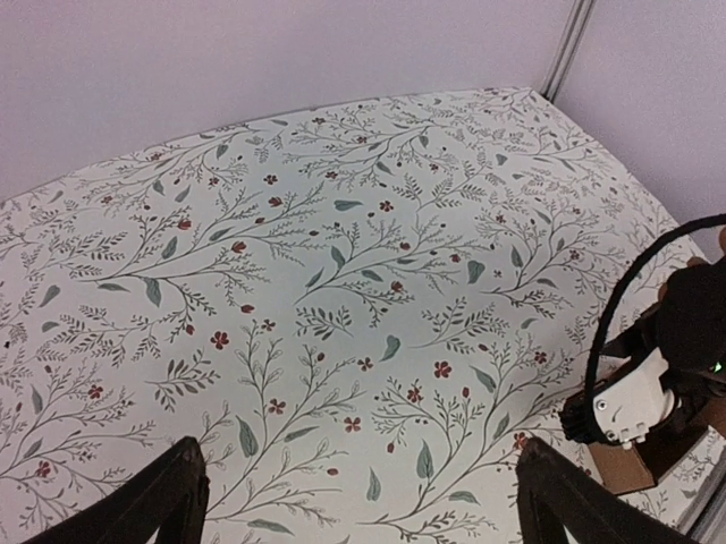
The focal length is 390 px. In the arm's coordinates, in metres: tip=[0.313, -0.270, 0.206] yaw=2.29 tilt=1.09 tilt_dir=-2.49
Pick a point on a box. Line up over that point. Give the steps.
Box: pixel (636, 469)
Where the gripper would land: (328, 500)
Offset right in the image ~ 0.248 m
Offset up in the image ~ -0.007 m (measured parallel to the ground, though from here the point appears above the landing spot)
Image right, in the arm's axes = (cos(yaw), sin(yaw)) = (cos(2.29), sin(2.29)) = (-0.659, 0.752)
Image up, in the arm's axes = (-sin(yaw), cos(yaw)) = (-0.752, -0.659)
Move = offset right * image right + offset up * image up = 0.248 * (-0.659, 0.752) + (-0.007) * (-0.752, -0.659) = (-0.158, 0.191) m
New position = tip + move = (0.313, -0.270) + (-0.158, 0.191) = (0.155, -0.079) m
Length of the move = sqrt((-0.158)**2 + 0.191**2) = 0.248 m
Lined up before moving (within 0.02 m)? 0.248 >= 0.02, so no
